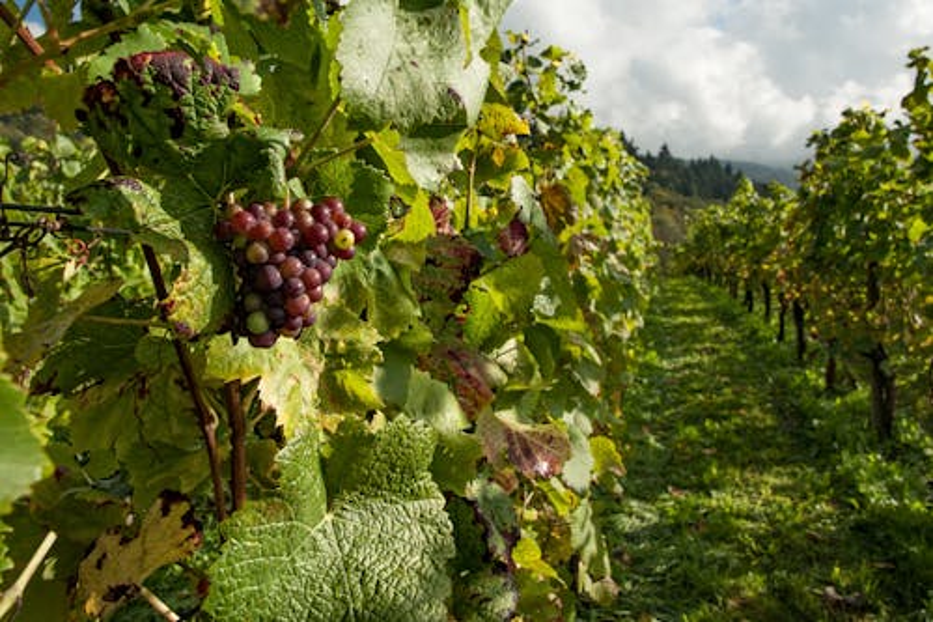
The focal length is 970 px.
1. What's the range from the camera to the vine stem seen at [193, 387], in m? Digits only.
0.665
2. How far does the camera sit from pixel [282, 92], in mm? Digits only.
679
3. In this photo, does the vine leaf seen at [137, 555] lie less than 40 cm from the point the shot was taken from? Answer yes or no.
No
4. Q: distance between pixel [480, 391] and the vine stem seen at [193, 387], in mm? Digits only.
350
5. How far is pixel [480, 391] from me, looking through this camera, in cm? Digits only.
94.9
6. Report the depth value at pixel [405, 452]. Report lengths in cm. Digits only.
66.9
